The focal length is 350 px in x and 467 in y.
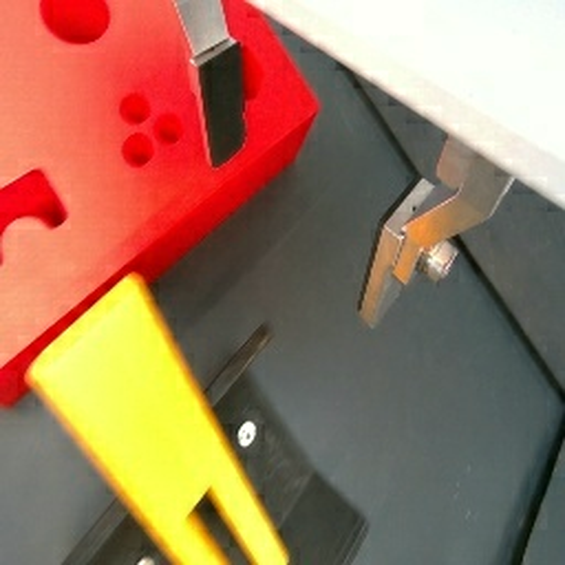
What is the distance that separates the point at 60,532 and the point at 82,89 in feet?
0.59

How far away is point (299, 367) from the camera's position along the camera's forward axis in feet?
0.80

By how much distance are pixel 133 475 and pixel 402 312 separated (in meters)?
0.22

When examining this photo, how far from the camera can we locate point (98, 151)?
18.2 cm

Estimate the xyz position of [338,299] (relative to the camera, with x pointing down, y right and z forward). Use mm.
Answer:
(10, 48, 265)

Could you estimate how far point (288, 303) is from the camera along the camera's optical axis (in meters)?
0.25

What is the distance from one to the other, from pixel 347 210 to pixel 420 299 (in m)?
0.08

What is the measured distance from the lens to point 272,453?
0.710ft

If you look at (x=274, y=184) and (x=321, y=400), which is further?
(x=274, y=184)

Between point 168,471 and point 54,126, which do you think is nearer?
point 168,471

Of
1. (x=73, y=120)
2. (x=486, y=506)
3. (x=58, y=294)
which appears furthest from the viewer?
(x=486, y=506)

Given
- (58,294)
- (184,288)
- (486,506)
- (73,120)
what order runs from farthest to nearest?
1. (486,506)
2. (184,288)
3. (73,120)
4. (58,294)

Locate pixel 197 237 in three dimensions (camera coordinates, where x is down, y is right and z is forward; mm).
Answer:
(-23, -53, 231)

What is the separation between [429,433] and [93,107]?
0.917 feet

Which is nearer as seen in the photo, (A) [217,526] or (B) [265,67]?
(A) [217,526]

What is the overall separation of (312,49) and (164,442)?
0.943 feet

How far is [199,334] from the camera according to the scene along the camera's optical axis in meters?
0.23

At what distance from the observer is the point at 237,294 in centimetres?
24.1

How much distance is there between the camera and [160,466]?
0.440ft

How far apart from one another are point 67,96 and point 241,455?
0.598ft

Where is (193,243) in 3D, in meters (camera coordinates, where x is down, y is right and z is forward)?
(-0.020, -0.056, 0.234)

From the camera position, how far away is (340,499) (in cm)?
20.5

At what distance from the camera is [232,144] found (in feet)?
0.52
